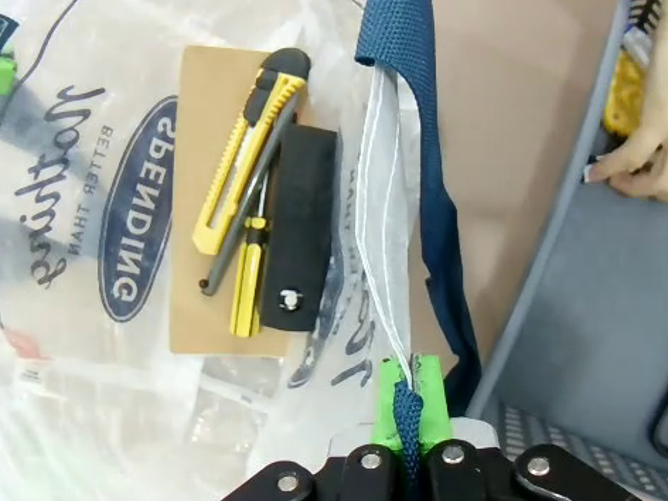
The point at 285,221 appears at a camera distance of 219 millimetres.
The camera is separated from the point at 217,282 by 241 millimetres.
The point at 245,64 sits 240 millimetres from the camera.
